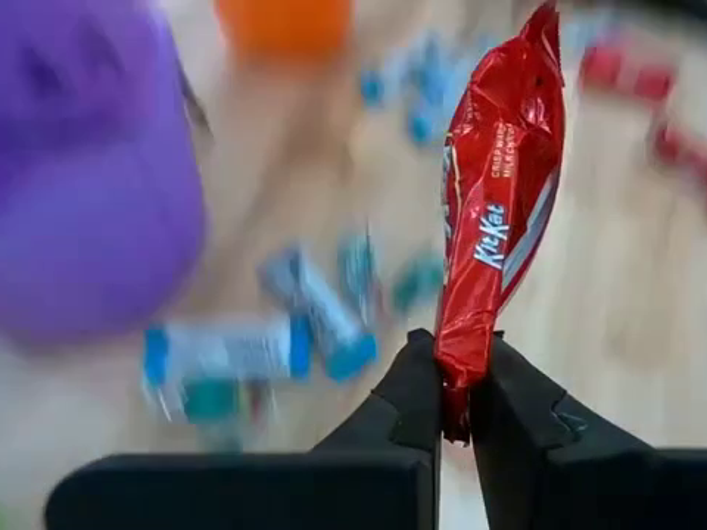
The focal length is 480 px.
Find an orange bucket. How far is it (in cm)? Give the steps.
Position in the image: (295, 30)
Opposite edges: (224, 30), (348, 30)
Span in the image = 348 - 224 = 124 px
Real span ≈ 10.4 cm
Depth = focal length × real span / span in the image = 480 × 10.4 / 124 = 40.3 cm
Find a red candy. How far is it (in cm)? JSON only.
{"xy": [507, 124], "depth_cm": 9.7}
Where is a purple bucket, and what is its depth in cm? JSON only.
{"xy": [72, 212], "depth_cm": 18.1}
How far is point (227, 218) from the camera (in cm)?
33.8
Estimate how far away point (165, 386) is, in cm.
26.9
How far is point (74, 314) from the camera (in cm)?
23.3
